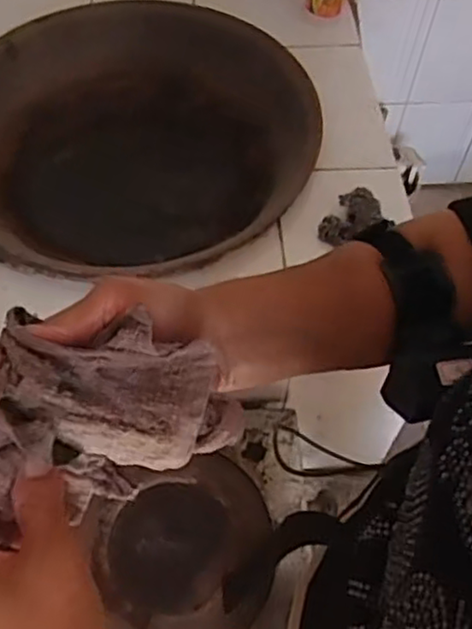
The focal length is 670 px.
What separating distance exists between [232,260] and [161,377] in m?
0.603

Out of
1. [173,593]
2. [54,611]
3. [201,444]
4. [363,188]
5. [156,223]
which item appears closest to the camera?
[54,611]

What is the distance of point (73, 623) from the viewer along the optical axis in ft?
0.937

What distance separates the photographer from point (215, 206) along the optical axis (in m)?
1.080

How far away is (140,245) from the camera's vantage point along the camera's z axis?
1.075 metres

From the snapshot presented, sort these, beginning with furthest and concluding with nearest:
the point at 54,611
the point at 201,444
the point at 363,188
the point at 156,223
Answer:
the point at 156,223 > the point at 363,188 > the point at 201,444 > the point at 54,611

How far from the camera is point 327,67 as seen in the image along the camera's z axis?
1.165 metres

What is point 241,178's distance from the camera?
3.616ft

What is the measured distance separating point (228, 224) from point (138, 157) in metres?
0.216

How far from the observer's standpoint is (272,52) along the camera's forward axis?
43.45 inches

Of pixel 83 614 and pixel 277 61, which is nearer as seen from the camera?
pixel 83 614

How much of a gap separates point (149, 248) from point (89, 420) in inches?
30.49

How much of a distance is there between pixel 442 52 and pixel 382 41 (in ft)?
0.509

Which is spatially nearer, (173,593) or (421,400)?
(421,400)

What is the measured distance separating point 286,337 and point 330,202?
2.108ft

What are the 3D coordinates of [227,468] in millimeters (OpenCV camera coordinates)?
(-11, 198, 918)

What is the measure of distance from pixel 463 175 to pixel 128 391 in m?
1.674

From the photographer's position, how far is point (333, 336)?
0.375 meters

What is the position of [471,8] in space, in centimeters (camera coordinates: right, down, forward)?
(49.1, -63.8, 133.9)

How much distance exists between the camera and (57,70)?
1140 millimetres

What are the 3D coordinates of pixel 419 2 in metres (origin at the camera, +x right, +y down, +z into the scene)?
(0.372, -0.632, 1.299)

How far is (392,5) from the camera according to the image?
4.241ft

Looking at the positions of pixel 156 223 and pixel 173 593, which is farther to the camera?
pixel 156 223
